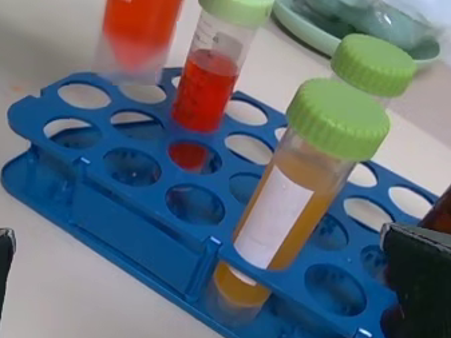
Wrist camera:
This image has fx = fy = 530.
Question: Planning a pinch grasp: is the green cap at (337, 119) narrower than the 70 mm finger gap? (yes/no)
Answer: Yes.

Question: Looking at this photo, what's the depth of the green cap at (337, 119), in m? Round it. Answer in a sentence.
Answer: Looking through the camera, the green cap at (337, 119) is about 0.17 m away.

